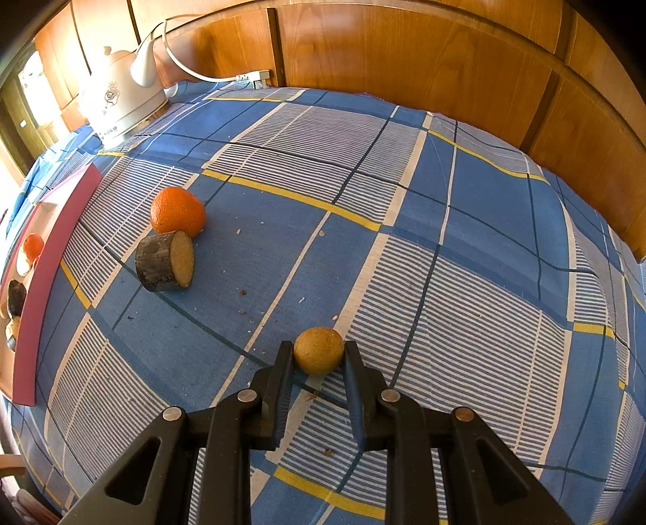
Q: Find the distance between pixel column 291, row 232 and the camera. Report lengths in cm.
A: The depth is 15.9 centimetres.
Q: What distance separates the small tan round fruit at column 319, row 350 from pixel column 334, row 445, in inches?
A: About 2.0 inches apart.
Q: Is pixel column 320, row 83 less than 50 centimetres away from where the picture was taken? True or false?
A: True
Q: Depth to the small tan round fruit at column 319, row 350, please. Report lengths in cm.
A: 10.6 centimetres, roughly.
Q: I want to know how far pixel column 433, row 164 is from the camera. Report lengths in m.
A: The camera is 0.188 metres from pixel column 433, row 164.
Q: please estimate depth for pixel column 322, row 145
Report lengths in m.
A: 0.202 metres from the camera.
